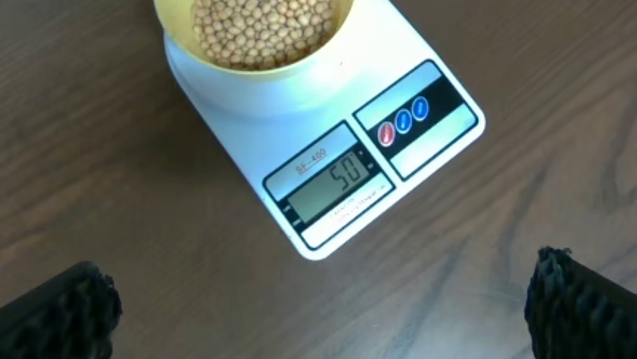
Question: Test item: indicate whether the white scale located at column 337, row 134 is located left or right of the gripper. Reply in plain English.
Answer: To reach the white scale located at column 337, row 134, the hand has to go right.

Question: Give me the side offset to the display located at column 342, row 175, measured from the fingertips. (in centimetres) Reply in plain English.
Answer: The left/right displacement of the display located at column 342, row 175 relative to the tool tip is 1.4 cm to the right.

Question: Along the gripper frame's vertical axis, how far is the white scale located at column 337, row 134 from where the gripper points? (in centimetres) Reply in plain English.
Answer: The up/down move of the end effector in its own frame that lines it up with the white scale located at column 337, row 134 is 7.5 cm down.

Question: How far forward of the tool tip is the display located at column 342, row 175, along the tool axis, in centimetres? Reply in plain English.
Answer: Looking down the gripper's axis, the fingertips are behind the display located at column 342, row 175 by 19.0 cm.

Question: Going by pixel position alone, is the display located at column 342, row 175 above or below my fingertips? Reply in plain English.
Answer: The display located at column 342, row 175 appears above the fingertips in the frame.

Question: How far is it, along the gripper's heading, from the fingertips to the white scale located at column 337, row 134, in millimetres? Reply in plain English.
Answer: For the fingertips to be even with the white scale located at column 337, row 134, the arm must advance 206 mm.

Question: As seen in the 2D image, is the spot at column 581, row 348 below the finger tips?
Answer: Yes.

